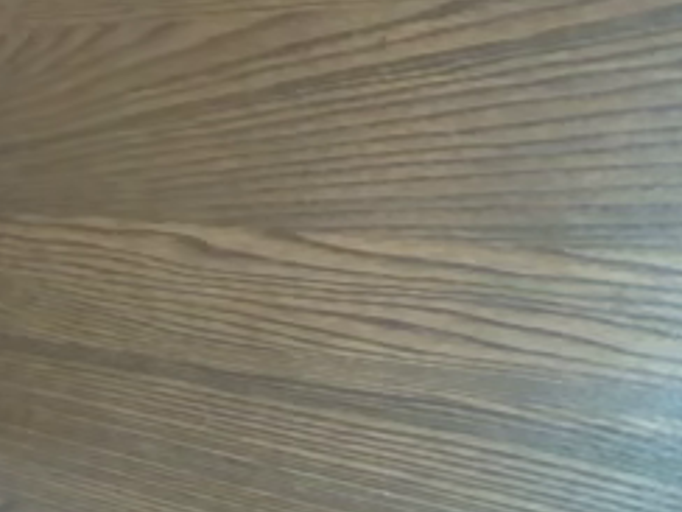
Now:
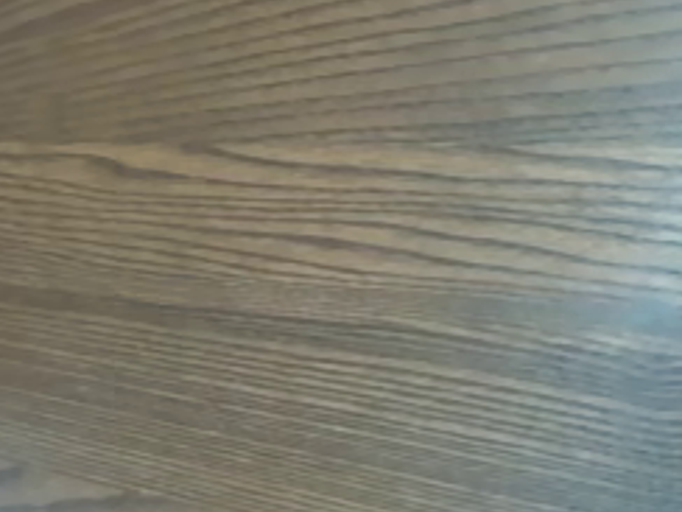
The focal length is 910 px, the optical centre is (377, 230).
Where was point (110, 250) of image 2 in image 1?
[186, 319]
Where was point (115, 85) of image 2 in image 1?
[209, 174]
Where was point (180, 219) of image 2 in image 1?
[255, 295]
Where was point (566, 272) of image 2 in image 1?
[605, 361]
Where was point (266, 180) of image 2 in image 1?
[339, 265]
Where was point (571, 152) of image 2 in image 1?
[615, 256]
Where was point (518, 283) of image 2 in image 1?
[562, 368]
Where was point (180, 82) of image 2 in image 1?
[268, 176]
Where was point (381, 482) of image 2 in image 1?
out of view
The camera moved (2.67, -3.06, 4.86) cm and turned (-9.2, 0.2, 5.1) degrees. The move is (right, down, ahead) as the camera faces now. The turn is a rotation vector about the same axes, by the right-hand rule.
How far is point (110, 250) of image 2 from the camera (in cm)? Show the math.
Match in image 1: (186, 319)
Lens distortion: small
With the camera's turn undone = (186, 319) rotated by (9.2, -0.2, -5.1) degrees = (186, 189)
Shift in x = 186 − 110 = 76 px
Pixels from centre = 186 − 377 = -191 px
Depth = (focal length × move right − pixels from centre × move ahead) ÷ shift = (910 × 2.67 − (-191) × 4.86) ÷ 76 = (2429.7 − (-928.26)) ÷ 76 = 3357.96 ÷ 76 = 44.2 cm
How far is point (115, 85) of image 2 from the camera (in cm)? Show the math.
Match in image 1: (209, 174)
Lens distortion: small
With the camera's turn undone = (209, 174) rotated by (9.2, -0.2, -5.1) degrees = (191, 41)
Shift in x = 191 − 115 = 76 px
Pixels from centre = 191 − 377 = -186 px
Depth = (focal length × move right − pixels from centre × move ahead) ÷ shift = (910 × 2.67 − (-186) × 4.86) ÷ 76 = (2429.7 − (-903.96)) ÷ 76 = 3333.66 ÷ 76 = 43.9 cm
